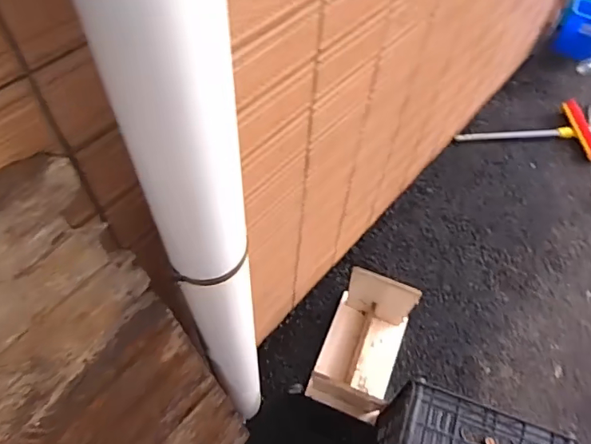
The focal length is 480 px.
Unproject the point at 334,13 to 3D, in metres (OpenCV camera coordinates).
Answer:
(0.057, -0.306, 0.700)

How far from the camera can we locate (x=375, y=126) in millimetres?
1123

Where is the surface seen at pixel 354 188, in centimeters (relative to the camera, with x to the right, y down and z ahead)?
(15.8, -8.9, 128.5)

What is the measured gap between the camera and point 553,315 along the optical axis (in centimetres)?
153.4

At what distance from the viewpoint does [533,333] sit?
149.7 centimetres

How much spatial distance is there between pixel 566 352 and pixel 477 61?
3.078ft

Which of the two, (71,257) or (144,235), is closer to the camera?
(71,257)

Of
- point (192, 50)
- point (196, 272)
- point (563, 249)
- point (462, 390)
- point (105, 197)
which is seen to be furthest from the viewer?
point (563, 249)

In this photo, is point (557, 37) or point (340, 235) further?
point (557, 37)

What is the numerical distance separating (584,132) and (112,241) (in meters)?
1.89

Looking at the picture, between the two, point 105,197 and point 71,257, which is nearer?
point 71,257

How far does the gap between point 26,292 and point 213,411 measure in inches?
23.97

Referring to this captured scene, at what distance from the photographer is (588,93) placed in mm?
2017

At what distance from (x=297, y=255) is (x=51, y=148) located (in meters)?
0.83

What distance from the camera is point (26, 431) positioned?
0.57 m

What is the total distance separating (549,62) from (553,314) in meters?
1.16

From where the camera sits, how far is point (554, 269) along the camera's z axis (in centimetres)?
161.7

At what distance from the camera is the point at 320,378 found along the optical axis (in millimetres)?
1231

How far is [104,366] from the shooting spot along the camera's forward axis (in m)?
0.63

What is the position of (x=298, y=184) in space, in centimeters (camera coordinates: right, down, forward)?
(0.6, -7.7, 96.7)

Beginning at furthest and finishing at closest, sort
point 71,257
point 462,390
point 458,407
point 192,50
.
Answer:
point 462,390 > point 458,407 > point 71,257 > point 192,50

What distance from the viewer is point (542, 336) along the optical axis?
149.1 centimetres

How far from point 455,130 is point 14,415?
66.48 inches
